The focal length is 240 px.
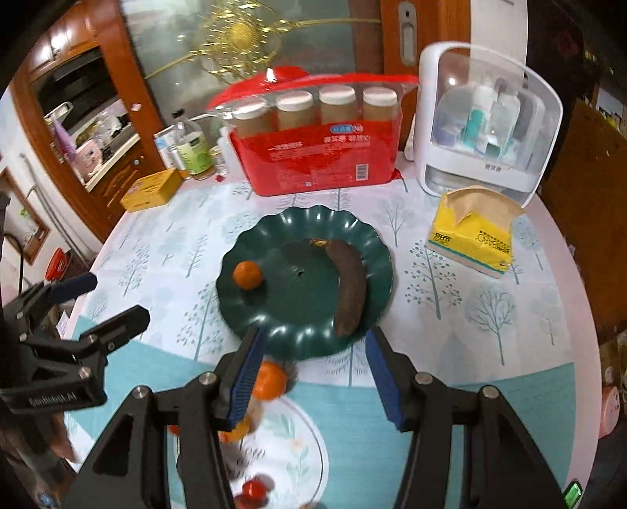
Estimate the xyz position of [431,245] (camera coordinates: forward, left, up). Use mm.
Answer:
(331, -177, 36)

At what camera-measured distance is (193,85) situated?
421mm

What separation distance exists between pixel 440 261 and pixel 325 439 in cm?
29.0

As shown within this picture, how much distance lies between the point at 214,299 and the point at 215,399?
0.959 ft

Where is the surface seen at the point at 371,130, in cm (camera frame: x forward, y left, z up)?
(32.4, -9.0, 21.9)

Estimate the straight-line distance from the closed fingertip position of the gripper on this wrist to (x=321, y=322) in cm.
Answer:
16.7

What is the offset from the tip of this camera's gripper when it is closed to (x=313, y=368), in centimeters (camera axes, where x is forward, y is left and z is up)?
(13.9, 0.3, -8.1)

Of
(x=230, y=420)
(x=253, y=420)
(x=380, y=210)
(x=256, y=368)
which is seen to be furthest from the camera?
(x=380, y=210)

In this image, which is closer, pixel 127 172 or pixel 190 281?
pixel 190 281

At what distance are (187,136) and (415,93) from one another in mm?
530

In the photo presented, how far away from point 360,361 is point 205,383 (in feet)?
0.740

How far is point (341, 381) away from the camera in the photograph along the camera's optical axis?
0.256 metres

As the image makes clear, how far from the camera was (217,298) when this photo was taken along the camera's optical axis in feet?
1.011

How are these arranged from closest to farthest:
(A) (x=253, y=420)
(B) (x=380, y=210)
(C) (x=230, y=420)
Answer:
1. (C) (x=230, y=420)
2. (A) (x=253, y=420)
3. (B) (x=380, y=210)

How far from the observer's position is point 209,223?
17.22 inches

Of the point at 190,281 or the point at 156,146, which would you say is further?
the point at 156,146

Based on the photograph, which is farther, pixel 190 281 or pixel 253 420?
pixel 190 281

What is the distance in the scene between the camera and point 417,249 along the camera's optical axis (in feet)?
1.124

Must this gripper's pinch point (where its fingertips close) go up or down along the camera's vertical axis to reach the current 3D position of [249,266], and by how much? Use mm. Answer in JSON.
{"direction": "up", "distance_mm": 41}

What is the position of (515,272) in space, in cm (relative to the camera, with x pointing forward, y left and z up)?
(29.2, -33.3, -0.5)

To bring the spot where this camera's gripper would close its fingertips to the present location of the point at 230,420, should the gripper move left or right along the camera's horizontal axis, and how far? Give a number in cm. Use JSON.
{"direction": "left", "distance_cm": 2.8}

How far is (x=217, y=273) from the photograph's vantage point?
0.365m

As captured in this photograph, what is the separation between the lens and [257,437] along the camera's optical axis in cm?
22.5

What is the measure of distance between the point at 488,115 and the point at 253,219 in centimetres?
48.8

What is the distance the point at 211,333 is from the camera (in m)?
0.308

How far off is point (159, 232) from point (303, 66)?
1.635ft

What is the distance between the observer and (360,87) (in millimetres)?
288
